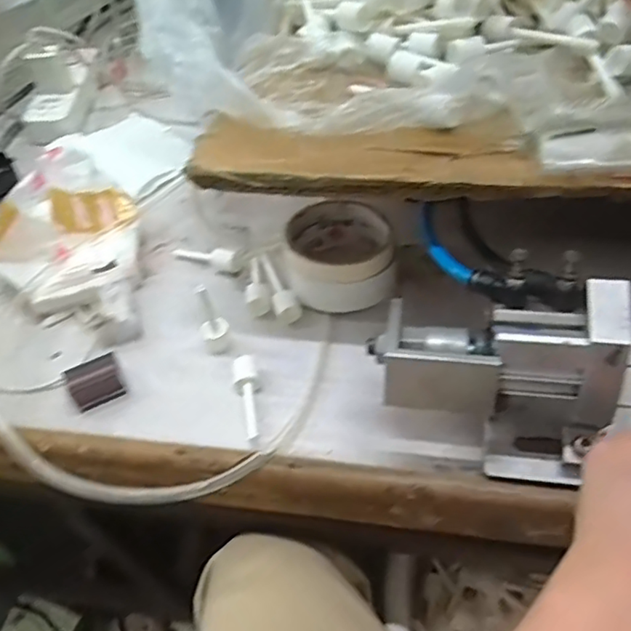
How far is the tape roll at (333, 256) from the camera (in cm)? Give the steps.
Opposite edges: (283, 254), (394, 254)
Actual size ~ 8.8 cm
Size in pixels = 394 - 283 = 111 px
Focal length ~ 570 px
Depth = focal length * actual size / size in pixels = 570 * 8.8 / 111 = 45.2 cm
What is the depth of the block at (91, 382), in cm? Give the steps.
Opposite edges: (67, 390), (119, 368)
Actual size ~ 4.0 cm
Size in pixels = sqrt((119 - 67)**2 + (390 - 368)**2) = 56 px
Depth = focal length * actual size / size in pixels = 570 * 4.0 / 56 = 40.7 cm
